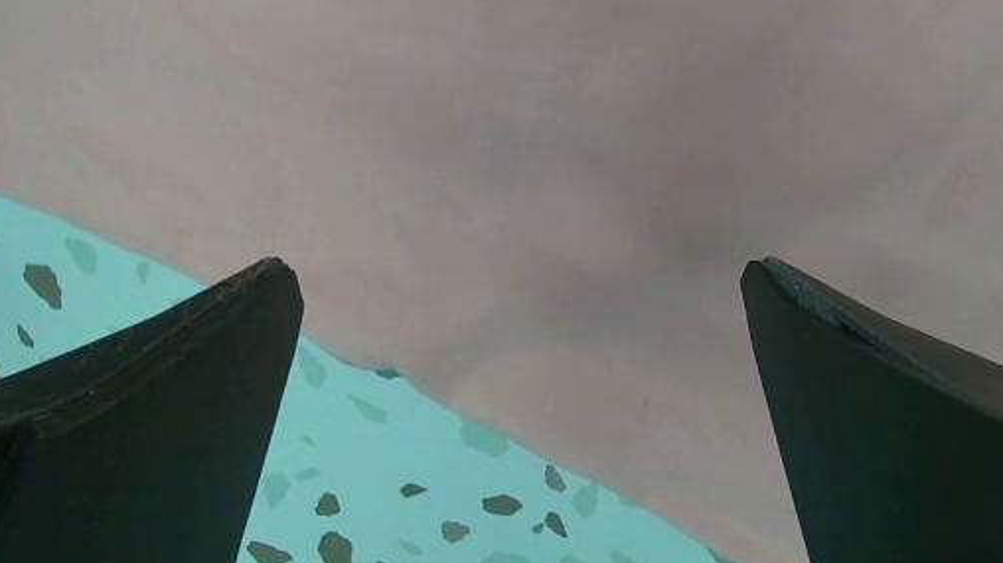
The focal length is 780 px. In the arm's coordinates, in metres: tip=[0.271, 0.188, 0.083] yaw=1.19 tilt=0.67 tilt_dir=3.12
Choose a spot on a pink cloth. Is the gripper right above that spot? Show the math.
Pink cloth: at (524, 12)
Where the gripper would land: (590, 184)
Offset right in the picture: about -0.019 m
Offset up in the picture: about 0.046 m
Picture right, in the arm's axes = (cos(yaw), sin(yaw)) = (cos(1.19), sin(1.19)) = (0.372, 0.928)
Picture up, in the arm's axes = (-sin(yaw), cos(yaw)) = (-0.928, 0.372)
Move = offset right * picture right + offset up * picture up = -0.019 * (0.372, 0.928) + 0.046 * (-0.928, 0.372) = (-0.050, -0.001) m
Goal = tip + move = (0.271, 0.188) + (-0.050, -0.001) = (0.221, 0.187) m
Distance to move = sqrt((-0.050)^2 + (-0.001)^2) = 0.050 m
Lined up (within 0.02 m)? 0.050 >= 0.02, so no
